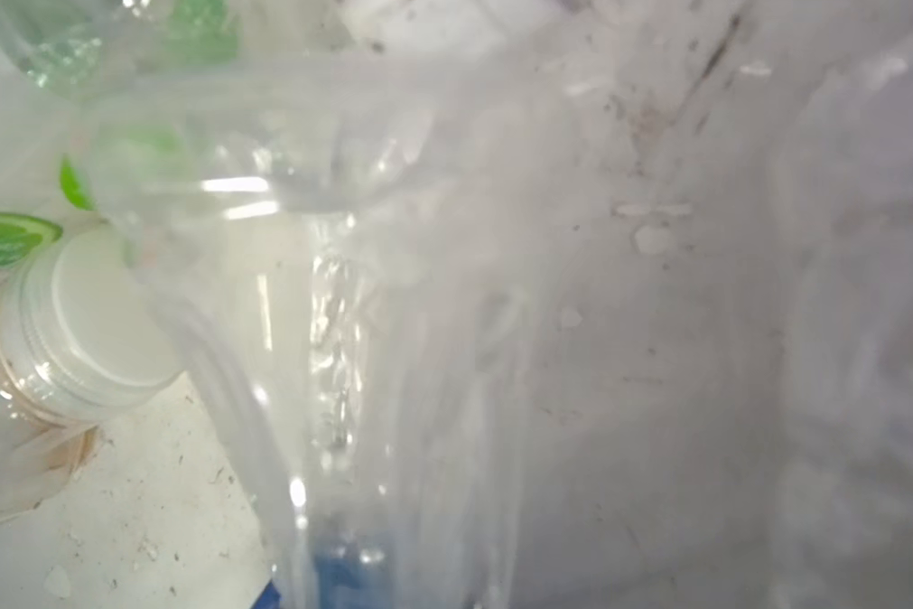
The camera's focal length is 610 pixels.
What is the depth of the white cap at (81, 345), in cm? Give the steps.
Real size ≈ 3.8 cm
Opposite edges: (37, 255), (114, 413)
Size in pixels = √((114 − 37)² + (413 − 255)²) = 176 px
Depth = focal length × real size ÷ size in pixels = 610 × 3.8 ÷ 176 = 13.2 cm
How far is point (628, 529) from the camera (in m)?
0.106
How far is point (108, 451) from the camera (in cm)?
18.5
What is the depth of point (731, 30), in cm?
9.0
